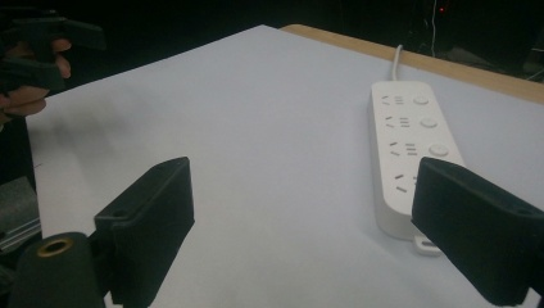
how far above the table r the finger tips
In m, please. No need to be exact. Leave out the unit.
0.12
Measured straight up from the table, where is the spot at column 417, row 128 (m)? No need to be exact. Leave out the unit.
0.03
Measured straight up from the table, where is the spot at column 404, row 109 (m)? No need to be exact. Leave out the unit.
0.03
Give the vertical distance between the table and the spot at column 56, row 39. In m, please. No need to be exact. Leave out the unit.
0.12
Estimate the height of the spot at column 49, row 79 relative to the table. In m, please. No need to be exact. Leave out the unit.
0.11
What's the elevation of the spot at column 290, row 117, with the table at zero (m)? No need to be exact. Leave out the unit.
0.00
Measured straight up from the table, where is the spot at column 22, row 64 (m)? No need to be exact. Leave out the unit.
0.12
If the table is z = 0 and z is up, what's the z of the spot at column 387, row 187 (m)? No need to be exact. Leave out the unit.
0.03
